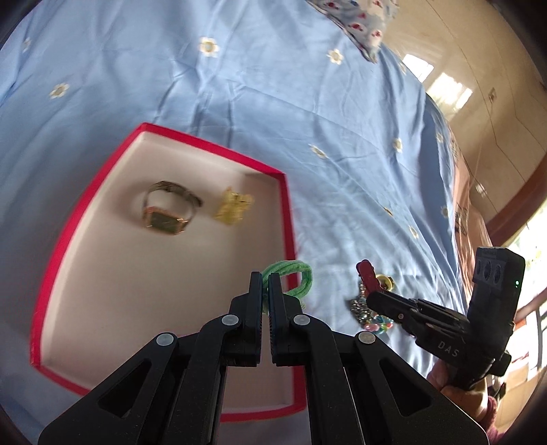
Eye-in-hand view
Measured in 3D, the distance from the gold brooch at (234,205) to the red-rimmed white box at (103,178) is 14.2 centimeters.
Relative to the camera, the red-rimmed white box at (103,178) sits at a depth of 15.7 centimeters.
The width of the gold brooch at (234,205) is 2.8 centimeters.
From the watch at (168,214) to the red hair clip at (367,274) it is 19.3 centimeters.
